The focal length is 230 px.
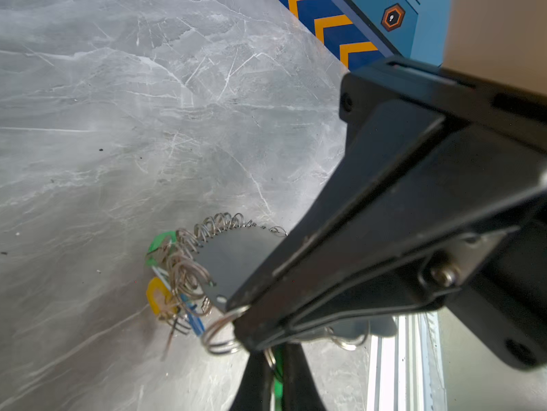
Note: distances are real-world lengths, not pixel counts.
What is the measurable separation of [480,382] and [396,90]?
0.471 m

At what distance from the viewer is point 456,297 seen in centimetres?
8.6

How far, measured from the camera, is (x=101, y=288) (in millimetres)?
166

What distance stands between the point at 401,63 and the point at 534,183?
66mm

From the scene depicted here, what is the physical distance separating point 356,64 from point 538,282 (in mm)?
633

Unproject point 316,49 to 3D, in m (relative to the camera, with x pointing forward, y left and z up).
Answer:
(0.483, -0.092, 0.310)

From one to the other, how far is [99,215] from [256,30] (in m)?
0.376

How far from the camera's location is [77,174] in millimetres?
183

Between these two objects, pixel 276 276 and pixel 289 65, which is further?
pixel 289 65

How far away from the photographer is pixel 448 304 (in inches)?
3.48

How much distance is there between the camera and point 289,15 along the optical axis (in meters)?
0.482

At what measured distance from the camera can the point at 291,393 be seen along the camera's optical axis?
0.061 m

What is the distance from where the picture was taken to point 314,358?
8.92 inches

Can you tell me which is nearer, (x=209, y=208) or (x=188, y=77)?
(x=209, y=208)

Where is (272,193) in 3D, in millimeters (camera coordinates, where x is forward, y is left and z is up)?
(277, 1, 13)

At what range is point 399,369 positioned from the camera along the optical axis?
0.275 meters

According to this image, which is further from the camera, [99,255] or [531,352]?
[99,255]
